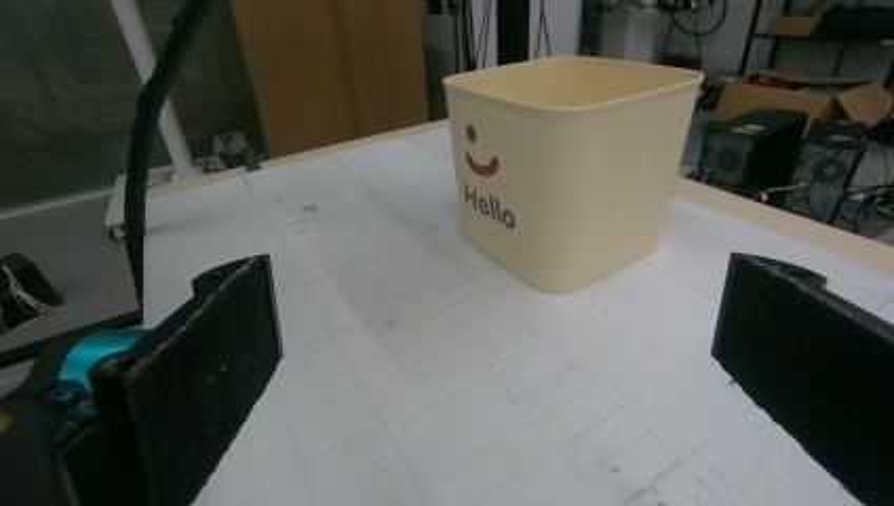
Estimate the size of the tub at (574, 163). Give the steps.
Physical size ≈ 17.4 cm
Opposite edges: (456, 174), (675, 174)
Apparent size = 675 - 456 = 219 px
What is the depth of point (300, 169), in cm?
64.4
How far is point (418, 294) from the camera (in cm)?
36.7
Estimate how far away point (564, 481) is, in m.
0.223
